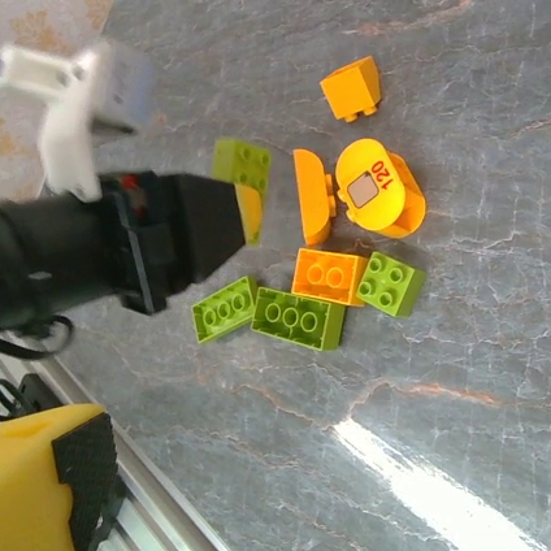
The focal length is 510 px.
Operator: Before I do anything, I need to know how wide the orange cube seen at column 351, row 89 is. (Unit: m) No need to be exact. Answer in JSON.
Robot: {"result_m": 0.04}
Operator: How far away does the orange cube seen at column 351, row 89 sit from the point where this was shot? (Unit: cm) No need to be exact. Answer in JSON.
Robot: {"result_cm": 35}
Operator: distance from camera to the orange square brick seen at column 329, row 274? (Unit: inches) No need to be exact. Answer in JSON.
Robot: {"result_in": 13}
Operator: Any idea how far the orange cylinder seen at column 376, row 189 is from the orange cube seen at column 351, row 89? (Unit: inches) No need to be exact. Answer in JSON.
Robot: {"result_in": 3}
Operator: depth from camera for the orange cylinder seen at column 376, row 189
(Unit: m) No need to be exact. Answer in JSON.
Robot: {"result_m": 0.32}
